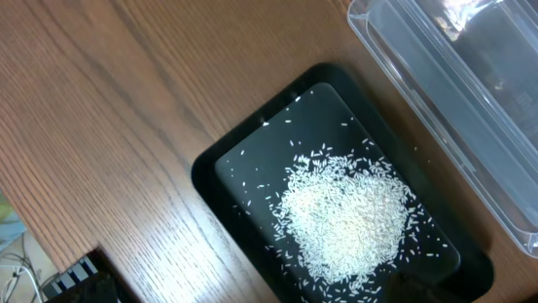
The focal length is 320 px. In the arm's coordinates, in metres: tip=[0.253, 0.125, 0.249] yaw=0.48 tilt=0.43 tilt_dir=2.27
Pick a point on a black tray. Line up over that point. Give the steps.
Black tray: at (320, 113)
Going straight down, the gripper lands at: (269, 196)
Error right in the image ≈ 0.054 m
Error up in the image ≈ 0.093 m
Image right, in the arm's axes = (cos(yaw), sin(yaw)) = (cos(0.48), sin(0.48)) = (0.887, 0.462)
Image up, in the arm's axes = (-sin(yaw), cos(yaw)) = (-0.462, 0.887)
Move = error right × image right + error up × image up = 0.054 × (0.887, 0.462) + 0.093 × (-0.462, 0.887) = (0.005, 0.107) m
New position = tip + move = (0.253, 0.125) + (0.005, 0.107) = (0.258, 0.232) m
Length of the move = √(0.005² + 0.107²) = 0.107 m
Lined up already (within 0.02 m)? 0.107 ≥ 0.02, so no
